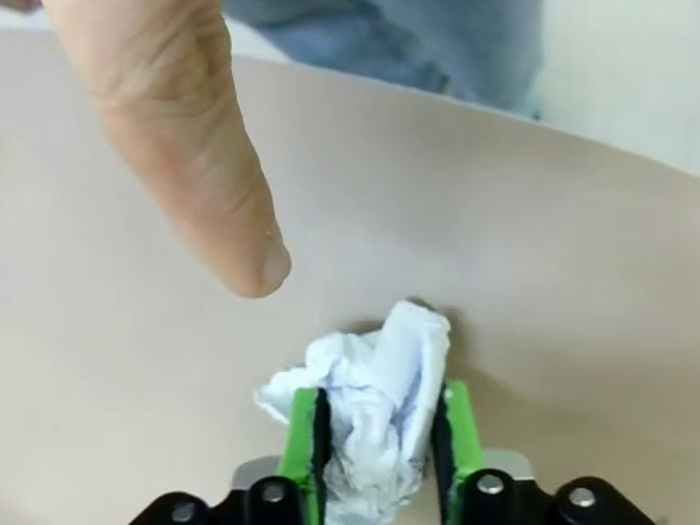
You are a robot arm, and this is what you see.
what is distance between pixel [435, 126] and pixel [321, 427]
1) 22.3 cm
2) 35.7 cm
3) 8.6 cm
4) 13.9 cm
3
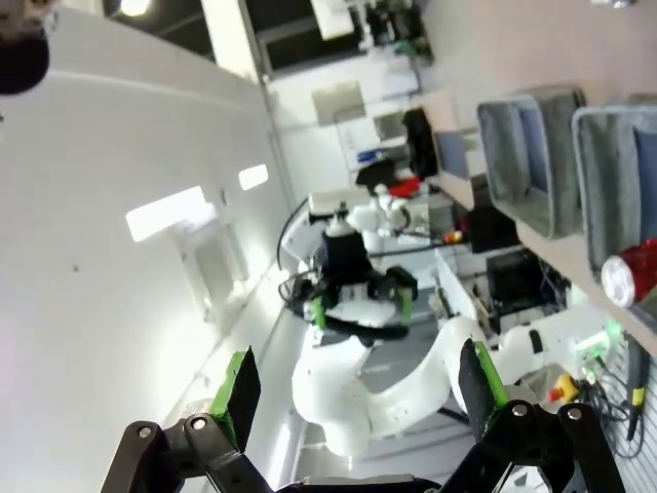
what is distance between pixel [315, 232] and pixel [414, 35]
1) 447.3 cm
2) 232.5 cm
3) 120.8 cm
1
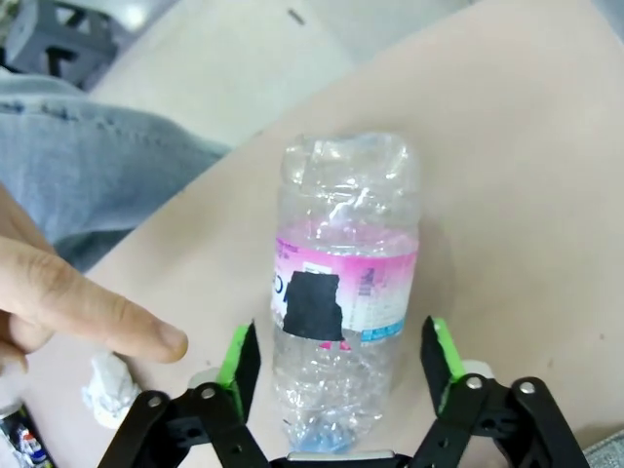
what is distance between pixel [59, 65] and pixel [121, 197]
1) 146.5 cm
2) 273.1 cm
1
